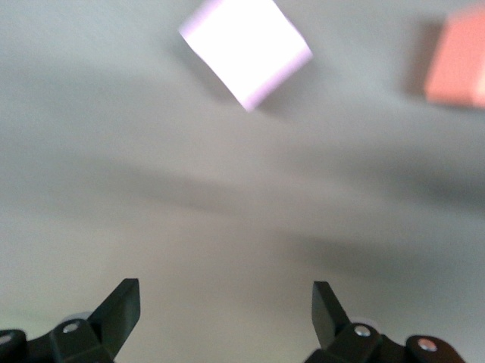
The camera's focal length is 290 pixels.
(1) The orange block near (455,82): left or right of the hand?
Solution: right
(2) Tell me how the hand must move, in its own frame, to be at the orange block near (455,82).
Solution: right by 167 millimeters, up by 133 millimeters, forward by 64 millimeters
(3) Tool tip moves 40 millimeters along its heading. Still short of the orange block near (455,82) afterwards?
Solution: yes
